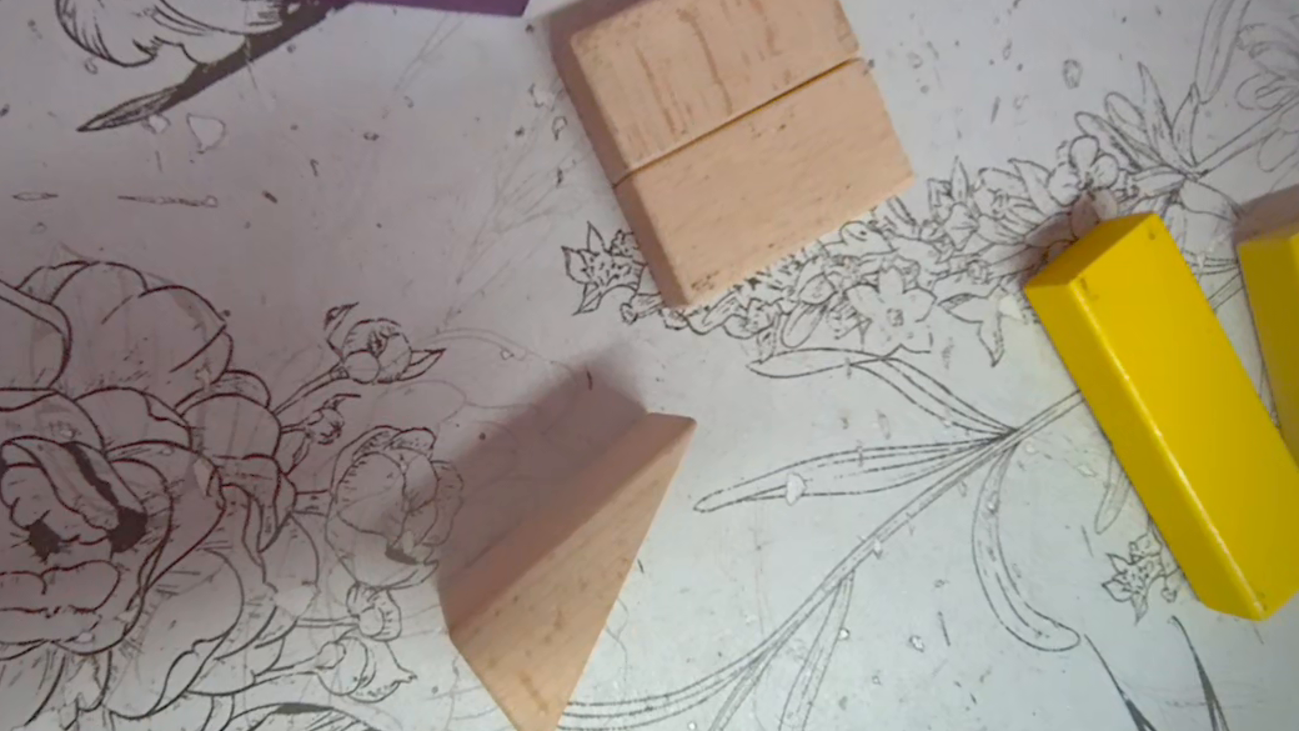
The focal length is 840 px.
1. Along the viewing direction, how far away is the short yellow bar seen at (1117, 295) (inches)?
roughly 7.6 inches
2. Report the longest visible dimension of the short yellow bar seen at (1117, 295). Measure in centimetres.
roughly 9.5 centimetres
